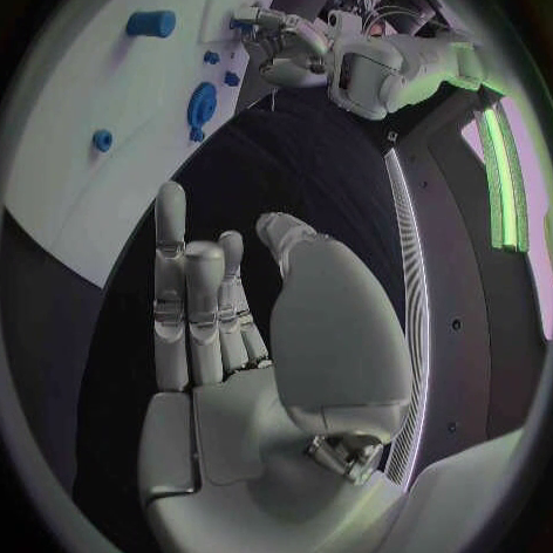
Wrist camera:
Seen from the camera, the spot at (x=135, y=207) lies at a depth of 6.0 inches.
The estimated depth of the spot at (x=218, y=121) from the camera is 10.0 inches.
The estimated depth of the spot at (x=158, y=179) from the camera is 7.0 inches.
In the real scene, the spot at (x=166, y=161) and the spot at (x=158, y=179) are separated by 1.0 inches, point to point.
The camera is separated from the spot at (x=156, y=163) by 6.1 inches.
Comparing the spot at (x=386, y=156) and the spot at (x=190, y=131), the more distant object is the spot at (x=386, y=156).
